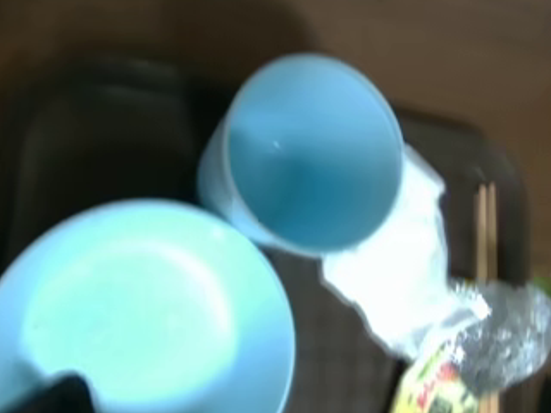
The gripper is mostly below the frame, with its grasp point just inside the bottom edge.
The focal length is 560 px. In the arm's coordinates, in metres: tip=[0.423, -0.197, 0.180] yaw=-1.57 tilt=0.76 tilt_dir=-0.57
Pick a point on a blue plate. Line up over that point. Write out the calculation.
Blue plate: at (138, 303)
Going straight down, the gripper lands at: (131, 331)
Error right in the picture ≈ 0.002 m
Error up in the picture ≈ 0.013 m
Picture right, in the arm's axes = (cos(yaw), sin(yaw)) = (cos(-1.57), sin(-1.57)) = (0.001, -1.000)
Picture up, in the arm's axes = (-sin(yaw), cos(yaw)) = (1.000, 0.001)
Move = error right × picture right + error up × picture up = 0.002 × (0.001, -1.000) + 0.013 × (1.000, 0.001) = (0.013, -0.002) m
New position = tip + move = (0.423, -0.197) + (0.013, -0.002) = (0.436, -0.199) m
Distance to move = √(0.013² + (-0.002)²) = 0.013 m
Lined up to begin with (within 0.02 m)? 0.013 < 0.02, so yes
